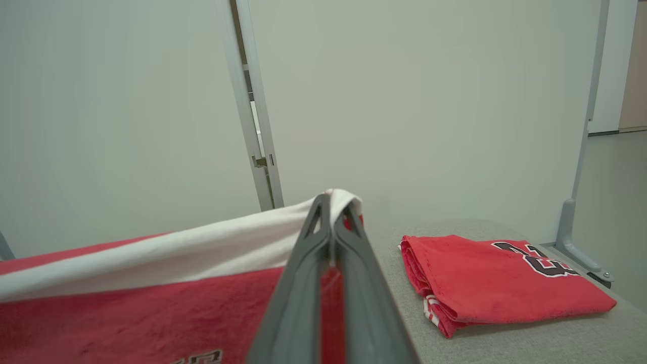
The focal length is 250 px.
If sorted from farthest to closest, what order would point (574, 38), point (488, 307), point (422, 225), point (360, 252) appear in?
point (574, 38) > point (422, 225) > point (488, 307) > point (360, 252)

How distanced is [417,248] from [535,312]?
141mm

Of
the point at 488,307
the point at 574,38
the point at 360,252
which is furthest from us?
the point at 574,38

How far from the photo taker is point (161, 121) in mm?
720

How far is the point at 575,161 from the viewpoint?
769mm

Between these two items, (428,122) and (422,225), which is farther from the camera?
(428,122)

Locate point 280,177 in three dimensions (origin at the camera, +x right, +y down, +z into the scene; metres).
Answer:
(-0.134, -0.011, 0.775)

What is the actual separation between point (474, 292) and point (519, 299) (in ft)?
0.158

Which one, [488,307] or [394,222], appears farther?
[394,222]

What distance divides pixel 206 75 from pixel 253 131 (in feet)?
0.640

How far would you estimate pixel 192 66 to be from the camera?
680 mm

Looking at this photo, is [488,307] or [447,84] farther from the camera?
[447,84]

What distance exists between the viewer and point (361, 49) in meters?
0.675

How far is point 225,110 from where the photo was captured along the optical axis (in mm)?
715

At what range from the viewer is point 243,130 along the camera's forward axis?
73.3 centimetres

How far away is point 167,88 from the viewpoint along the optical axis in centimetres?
69.4

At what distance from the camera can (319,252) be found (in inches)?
2.96

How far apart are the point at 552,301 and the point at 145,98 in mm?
957

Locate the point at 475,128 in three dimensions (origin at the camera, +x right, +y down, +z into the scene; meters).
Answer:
(0.455, -0.157, 0.739)

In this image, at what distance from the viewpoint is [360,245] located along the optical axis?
0.076m

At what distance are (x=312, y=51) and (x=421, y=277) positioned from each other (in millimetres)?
613

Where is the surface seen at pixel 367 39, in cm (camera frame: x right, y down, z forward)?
(11.9, -38.2, 66.7)

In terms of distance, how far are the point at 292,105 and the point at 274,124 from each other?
0.253ft
